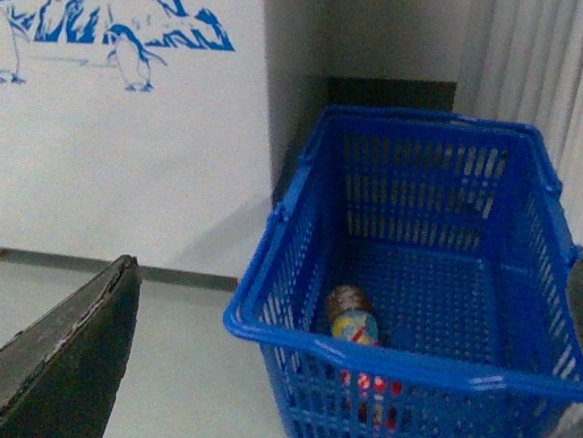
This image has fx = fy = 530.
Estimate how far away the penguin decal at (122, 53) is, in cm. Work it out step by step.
Real span ≈ 6.4 cm
Edge pixels: (105, 37), (149, 79)
Span in pixels = √((149 - 105)² + (79 - 37)²) = 61 px
Depth = focal length · real span / span in pixels = 530 · 6.4 / 61 = 55.6 cm
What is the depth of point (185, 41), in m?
0.569
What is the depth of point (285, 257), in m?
0.611
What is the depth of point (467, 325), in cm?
75.7
